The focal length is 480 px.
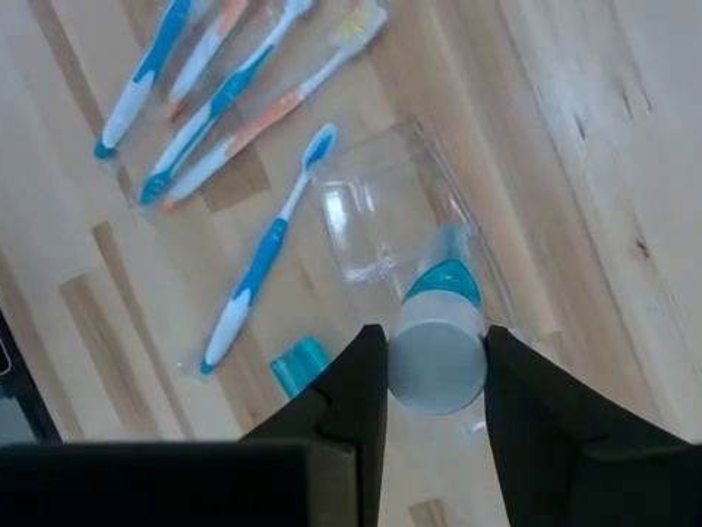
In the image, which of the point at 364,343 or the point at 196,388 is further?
the point at 196,388

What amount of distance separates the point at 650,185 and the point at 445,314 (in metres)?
0.215

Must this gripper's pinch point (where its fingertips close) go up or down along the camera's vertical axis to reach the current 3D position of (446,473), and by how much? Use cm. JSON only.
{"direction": "down", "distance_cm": 11.5}

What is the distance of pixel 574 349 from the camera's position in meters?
0.268

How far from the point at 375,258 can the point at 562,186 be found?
0.116 metres

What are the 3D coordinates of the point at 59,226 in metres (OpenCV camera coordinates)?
(-0.200, -0.026, 0.341)

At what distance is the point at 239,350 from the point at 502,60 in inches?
9.49

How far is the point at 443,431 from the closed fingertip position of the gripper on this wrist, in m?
0.209

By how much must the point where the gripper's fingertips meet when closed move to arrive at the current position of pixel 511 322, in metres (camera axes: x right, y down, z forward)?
(0.076, 0.016, 0.167)

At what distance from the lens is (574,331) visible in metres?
0.267

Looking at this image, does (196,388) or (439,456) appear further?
(196,388)

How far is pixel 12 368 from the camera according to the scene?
35.7cm

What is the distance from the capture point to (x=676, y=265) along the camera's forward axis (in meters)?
0.248

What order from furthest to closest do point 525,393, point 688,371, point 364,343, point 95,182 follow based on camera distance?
point 95,182 > point 688,371 > point 364,343 > point 525,393

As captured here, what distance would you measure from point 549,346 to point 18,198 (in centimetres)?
36.7

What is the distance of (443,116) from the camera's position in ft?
0.881

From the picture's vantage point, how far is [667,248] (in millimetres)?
248

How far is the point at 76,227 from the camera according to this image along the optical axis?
33.8 cm

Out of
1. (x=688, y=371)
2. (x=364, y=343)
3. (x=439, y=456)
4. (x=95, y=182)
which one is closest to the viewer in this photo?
(x=364, y=343)

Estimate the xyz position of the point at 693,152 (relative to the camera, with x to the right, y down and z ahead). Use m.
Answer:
(0.184, -0.059, 0.239)

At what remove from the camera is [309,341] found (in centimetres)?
30.4

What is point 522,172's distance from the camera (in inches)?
10.31

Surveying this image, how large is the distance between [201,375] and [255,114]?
0.176m

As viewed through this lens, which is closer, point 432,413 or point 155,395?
point 432,413

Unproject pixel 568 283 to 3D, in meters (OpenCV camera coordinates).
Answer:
(0.125, 0.011, 0.264)

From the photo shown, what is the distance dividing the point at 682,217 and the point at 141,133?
329mm

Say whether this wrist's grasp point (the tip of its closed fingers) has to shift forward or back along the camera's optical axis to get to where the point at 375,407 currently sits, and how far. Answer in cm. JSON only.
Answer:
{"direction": "back", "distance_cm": 3.2}
